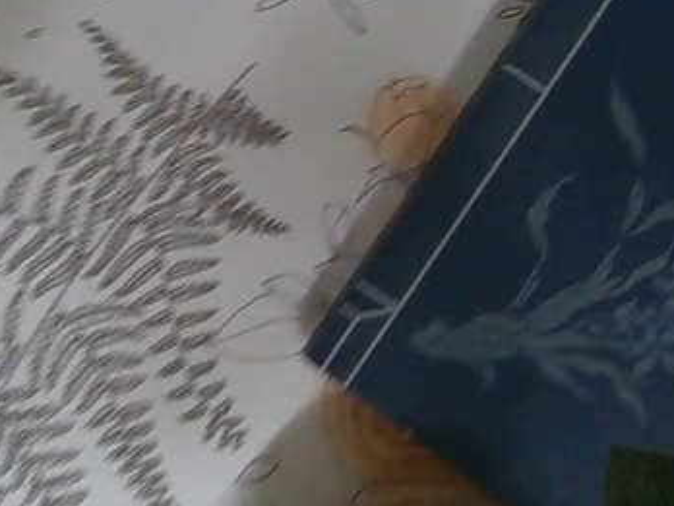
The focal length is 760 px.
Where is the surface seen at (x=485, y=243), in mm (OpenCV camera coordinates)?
(27, -2, 146)

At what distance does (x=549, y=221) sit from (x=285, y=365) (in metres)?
0.059

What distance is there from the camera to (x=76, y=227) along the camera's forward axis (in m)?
0.155

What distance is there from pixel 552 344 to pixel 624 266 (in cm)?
1.9

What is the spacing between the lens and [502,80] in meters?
0.147

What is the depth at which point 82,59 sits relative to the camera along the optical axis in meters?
0.153

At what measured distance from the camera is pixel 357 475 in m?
0.159

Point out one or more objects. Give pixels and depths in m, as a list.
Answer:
- navy book (626,173): 0.142 m

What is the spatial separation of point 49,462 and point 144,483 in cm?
2.1

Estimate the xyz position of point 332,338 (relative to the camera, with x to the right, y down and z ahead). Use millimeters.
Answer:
(-1, 16, 148)

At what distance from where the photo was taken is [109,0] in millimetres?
153

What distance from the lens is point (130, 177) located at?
155 millimetres

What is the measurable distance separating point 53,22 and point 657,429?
141 mm

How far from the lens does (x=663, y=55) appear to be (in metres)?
0.142

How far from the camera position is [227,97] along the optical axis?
0.507 ft
